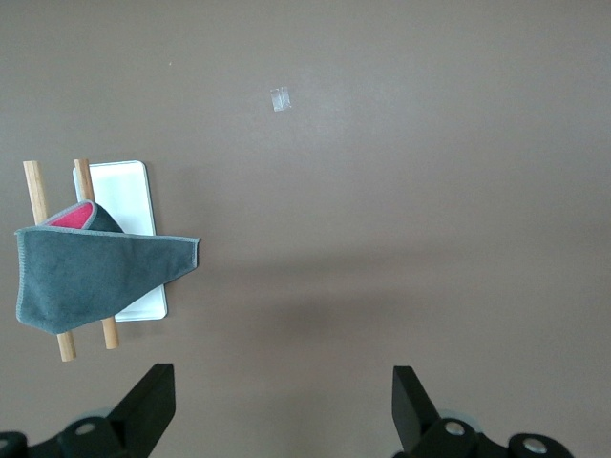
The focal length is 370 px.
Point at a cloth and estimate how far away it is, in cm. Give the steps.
Location: (83, 271)
Endpoints: (75, 205), (122, 309)
Span in pixels = √((122 − 75)² + (309 − 205)²) = 114 px
Real span ≈ 14.1 cm
Distance from the camera = focal length × real span / span in pixels = 370 × 14.1 / 114 = 45.8 cm
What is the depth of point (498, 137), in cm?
51.7
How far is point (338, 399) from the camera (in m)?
0.589
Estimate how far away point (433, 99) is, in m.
0.512
